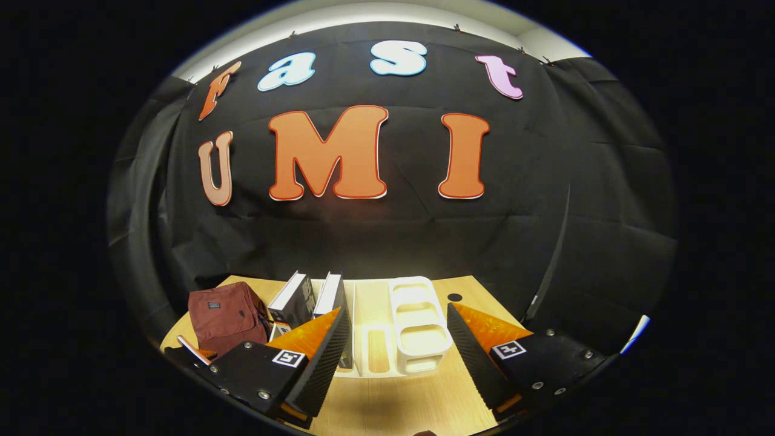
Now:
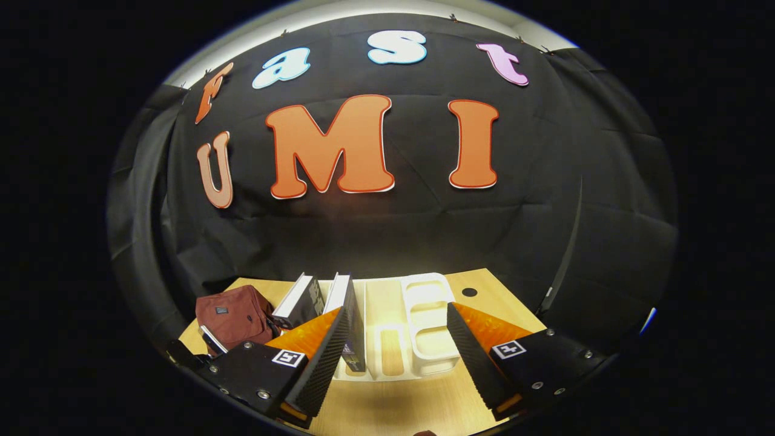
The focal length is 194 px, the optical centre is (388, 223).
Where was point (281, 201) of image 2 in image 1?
[278, 202]
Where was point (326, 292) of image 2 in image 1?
[317, 290]
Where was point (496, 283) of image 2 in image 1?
[482, 290]
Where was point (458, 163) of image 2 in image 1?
[448, 174]
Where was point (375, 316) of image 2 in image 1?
[363, 315]
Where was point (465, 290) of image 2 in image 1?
[451, 295]
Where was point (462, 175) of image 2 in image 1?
[451, 186]
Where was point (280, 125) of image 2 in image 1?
[282, 129]
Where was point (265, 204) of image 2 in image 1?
[262, 205]
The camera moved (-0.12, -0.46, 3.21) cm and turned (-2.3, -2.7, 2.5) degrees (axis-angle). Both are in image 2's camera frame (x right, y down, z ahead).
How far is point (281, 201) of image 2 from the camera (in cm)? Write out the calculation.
In image 1: (278, 202)
Lens distortion: too large to triangulate
Depth by eye ≈ 52.8 cm
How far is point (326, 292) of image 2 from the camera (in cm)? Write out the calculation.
In image 1: (317, 290)
Lens distortion: too large to triangulate
Depth by eye ≈ 41.9 cm
